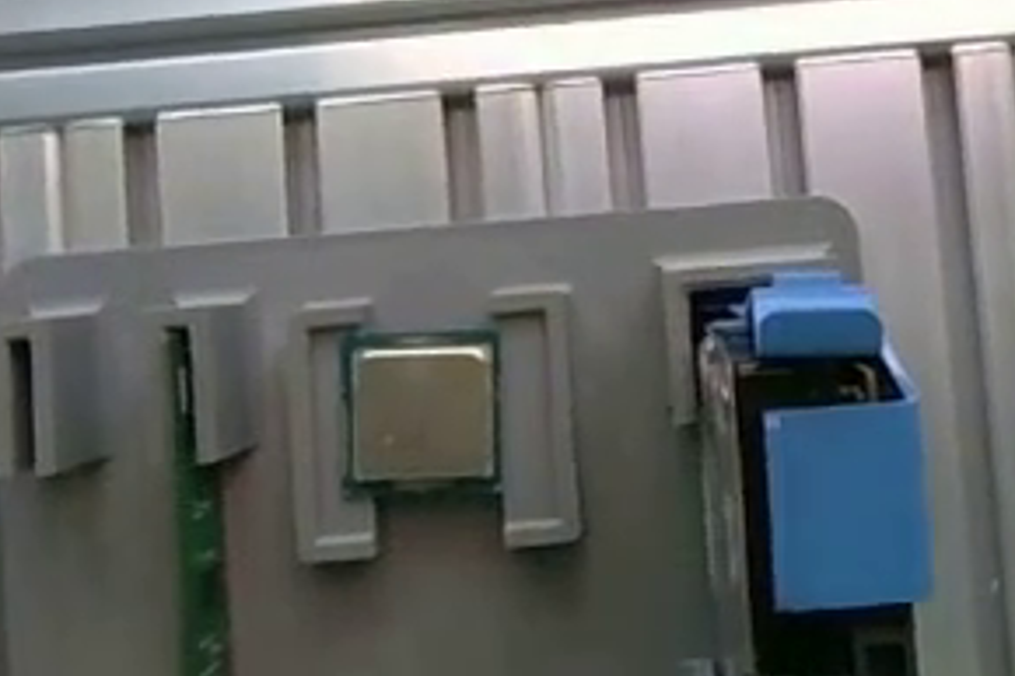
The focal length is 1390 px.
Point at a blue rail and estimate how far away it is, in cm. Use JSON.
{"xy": [841, 499], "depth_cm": 17.9}
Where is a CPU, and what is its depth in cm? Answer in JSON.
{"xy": [421, 415], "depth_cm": 31.4}
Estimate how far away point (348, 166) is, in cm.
33.8
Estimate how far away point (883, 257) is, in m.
0.34
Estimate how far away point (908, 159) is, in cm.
34.2
